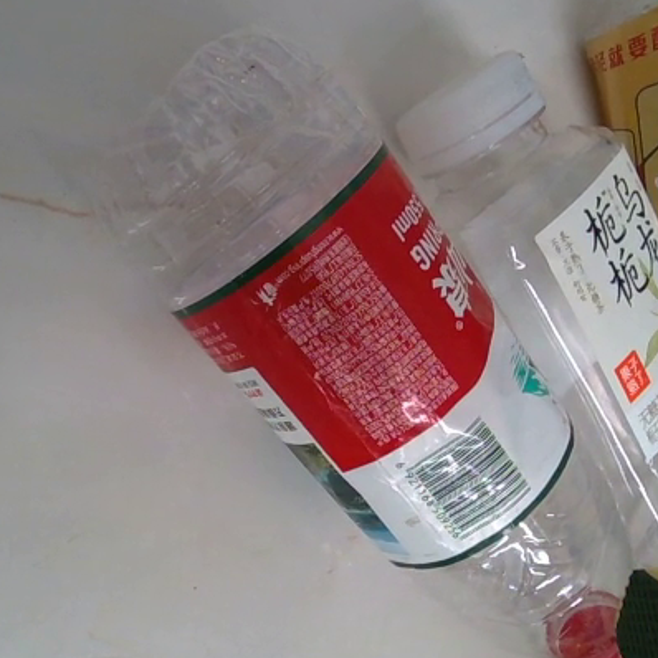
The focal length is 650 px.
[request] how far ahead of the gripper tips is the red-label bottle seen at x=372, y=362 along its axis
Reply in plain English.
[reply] Ignoring sideways offset, the red-label bottle seen at x=372, y=362 is ahead of the fingertips along the gripper's axis by 5.8 centimeters.
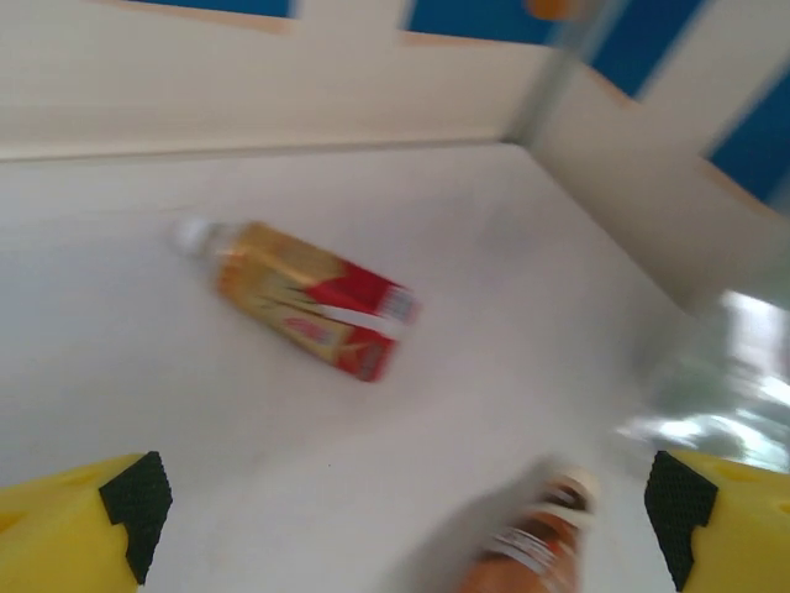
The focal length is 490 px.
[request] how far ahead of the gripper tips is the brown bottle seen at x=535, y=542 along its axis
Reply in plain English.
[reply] Ignoring sideways offset, the brown bottle seen at x=535, y=542 is ahead of the fingertips along the gripper's axis by 11.6 centimeters.
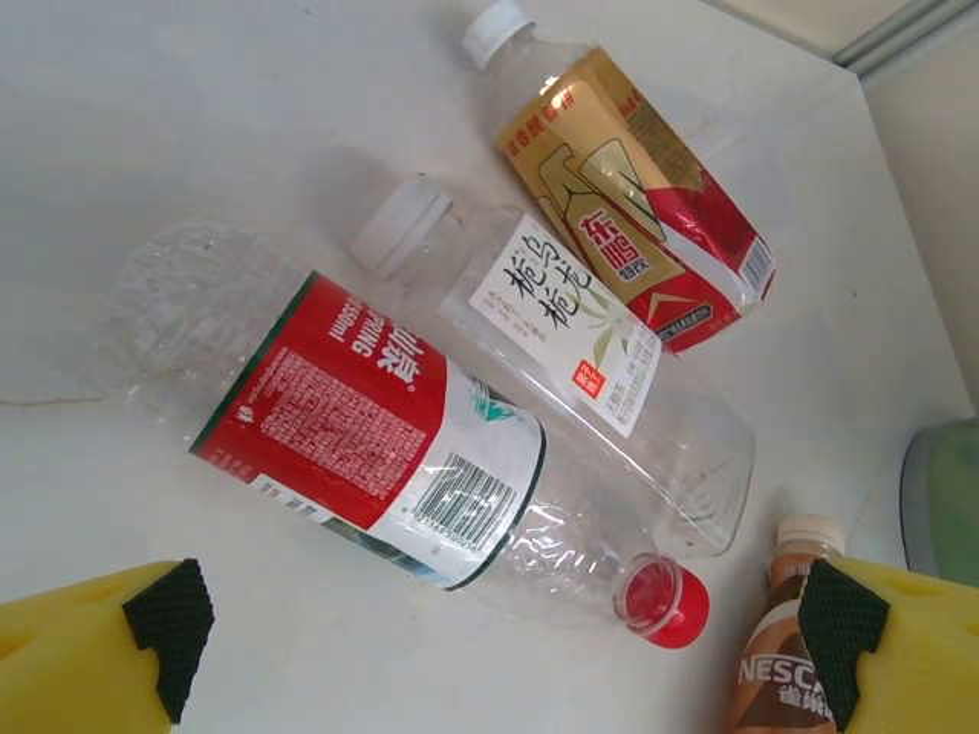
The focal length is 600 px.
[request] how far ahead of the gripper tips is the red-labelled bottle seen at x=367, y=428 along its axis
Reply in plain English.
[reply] Ignoring sideways offset, the red-labelled bottle seen at x=367, y=428 is ahead of the fingertips along the gripper's axis by 7.2 centimeters.
